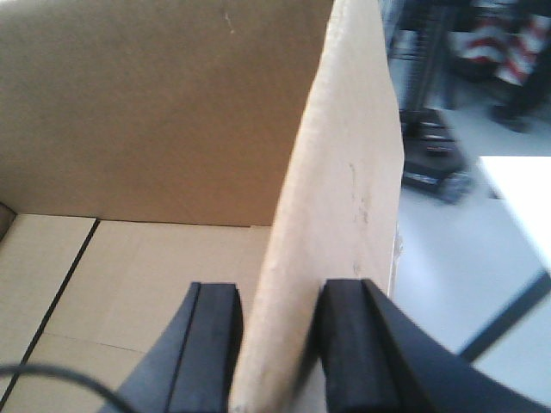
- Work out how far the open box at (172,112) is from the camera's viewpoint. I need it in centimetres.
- 27.6 cm.
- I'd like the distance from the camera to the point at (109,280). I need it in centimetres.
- Roughly 38.4 cm from the viewpoint.
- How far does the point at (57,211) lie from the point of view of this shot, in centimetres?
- Estimated at 41.9 cm.
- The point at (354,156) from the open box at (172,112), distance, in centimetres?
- Estimated: 15.2 cm.
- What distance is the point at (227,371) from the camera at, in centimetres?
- The camera is 7.9 cm from the point at (227,371).
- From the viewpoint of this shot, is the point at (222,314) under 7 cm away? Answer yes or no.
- No.
